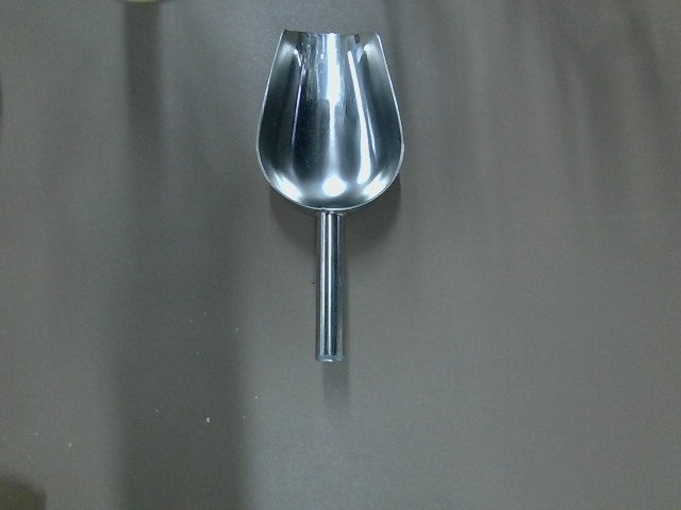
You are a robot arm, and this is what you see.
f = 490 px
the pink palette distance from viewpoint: Not in frame
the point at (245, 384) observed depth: 34.9 cm
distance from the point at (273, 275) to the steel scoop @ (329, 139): 10.4 cm
